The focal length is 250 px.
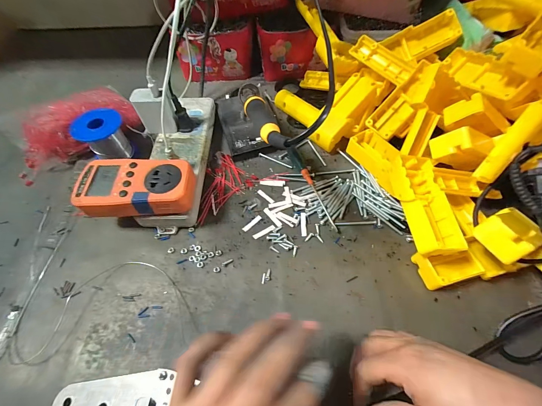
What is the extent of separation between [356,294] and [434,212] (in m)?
0.131

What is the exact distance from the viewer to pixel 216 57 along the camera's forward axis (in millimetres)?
455

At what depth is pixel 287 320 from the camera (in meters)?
0.171

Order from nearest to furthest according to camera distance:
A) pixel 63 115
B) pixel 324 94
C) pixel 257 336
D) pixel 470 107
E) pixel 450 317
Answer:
pixel 257 336, pixel 450 317, pixel 470 107, pixel 63 115, pixel 324 94

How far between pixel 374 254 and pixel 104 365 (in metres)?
0.316

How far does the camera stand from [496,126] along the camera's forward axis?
315 mm

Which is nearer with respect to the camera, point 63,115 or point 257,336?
point 257,336

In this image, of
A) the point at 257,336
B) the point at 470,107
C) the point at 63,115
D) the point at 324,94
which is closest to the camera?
the point at 257,336

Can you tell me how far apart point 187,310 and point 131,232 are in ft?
0.427

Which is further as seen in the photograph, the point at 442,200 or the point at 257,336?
the point at 442,200

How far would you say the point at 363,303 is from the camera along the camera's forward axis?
282 millimetres

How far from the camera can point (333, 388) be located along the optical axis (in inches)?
9.45

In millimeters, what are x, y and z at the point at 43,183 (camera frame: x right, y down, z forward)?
(-337, -28, 377)

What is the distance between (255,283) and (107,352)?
0.166 m

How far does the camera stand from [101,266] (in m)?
0.311

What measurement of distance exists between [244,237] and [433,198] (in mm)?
232

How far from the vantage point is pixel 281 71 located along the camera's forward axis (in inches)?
18.81

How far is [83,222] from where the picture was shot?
0.336 metres

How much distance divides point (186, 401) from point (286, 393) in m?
0.057

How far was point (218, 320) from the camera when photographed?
0.276 meters

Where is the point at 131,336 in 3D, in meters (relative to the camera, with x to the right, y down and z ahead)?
(-0.147, 0.140, 0.268)

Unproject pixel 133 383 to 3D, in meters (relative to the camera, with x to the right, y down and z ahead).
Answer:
(-0.124, 0.163, 0.230)
